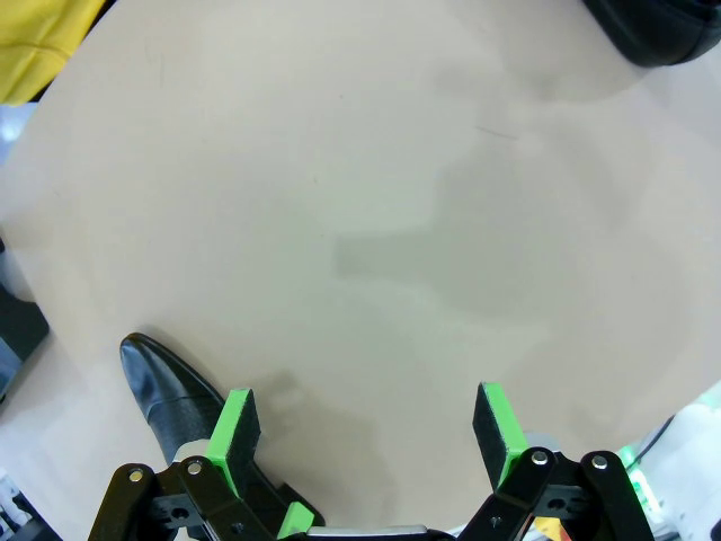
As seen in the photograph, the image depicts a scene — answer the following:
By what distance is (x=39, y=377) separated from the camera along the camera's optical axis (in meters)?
0.40

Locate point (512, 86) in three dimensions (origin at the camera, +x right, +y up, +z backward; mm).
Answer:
(102, 130, -241)

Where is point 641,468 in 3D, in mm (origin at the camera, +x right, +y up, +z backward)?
(371, -250, -407)

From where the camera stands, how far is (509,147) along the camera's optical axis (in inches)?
9.97

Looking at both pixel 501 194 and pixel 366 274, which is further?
pixel 366 274

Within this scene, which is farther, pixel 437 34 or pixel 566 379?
pixel 566 379

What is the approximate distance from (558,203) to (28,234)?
1.673 feet

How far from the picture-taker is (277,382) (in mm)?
331

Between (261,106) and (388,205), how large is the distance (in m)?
0.12

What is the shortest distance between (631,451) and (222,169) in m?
0.57

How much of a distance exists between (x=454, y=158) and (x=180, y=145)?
208mm

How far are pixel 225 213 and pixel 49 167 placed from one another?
222mm

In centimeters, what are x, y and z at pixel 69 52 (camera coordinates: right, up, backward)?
(-28.7, 22.3, -28.2)

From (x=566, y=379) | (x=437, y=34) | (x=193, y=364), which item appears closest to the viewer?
(x=437, y=34)

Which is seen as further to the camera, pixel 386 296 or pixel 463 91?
pixel 386 296

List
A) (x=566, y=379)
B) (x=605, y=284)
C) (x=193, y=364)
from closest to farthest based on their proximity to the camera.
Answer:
(x=605, y=284)
(x=566, y=379)
(x=193, y=364)

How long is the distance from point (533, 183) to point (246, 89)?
0.708 ft

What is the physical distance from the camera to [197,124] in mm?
283

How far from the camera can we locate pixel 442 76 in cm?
24.8

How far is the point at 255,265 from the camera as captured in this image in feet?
1.00

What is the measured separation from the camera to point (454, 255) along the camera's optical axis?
27.9cm

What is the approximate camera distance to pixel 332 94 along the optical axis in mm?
263

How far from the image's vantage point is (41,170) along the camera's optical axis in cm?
31.9
